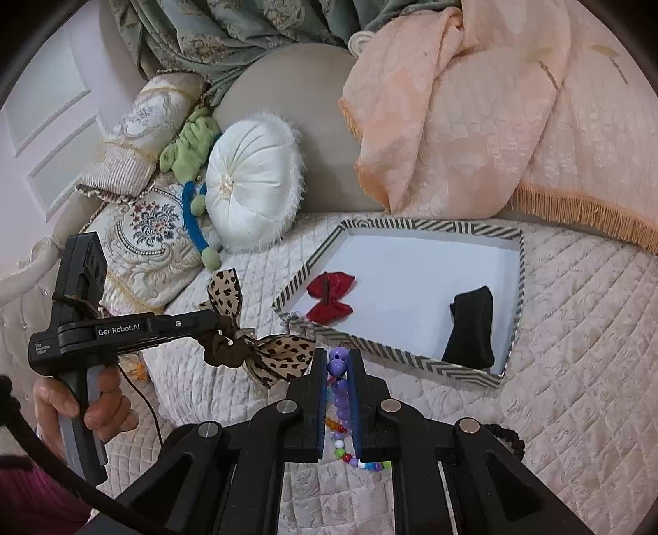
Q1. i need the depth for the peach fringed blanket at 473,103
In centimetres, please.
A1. 26.7 centimetres, roughly.

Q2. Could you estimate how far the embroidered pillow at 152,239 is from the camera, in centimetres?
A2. Around 65.0 centimetres.

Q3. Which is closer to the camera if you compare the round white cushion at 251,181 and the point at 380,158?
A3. That would be the point at 380,158.

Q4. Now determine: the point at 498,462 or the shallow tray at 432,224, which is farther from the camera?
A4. The shallow tray at 432,224, it's more distant.

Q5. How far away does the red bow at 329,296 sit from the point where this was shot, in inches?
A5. Approximately 14.6 inches.

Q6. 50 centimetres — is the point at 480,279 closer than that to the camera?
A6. yes

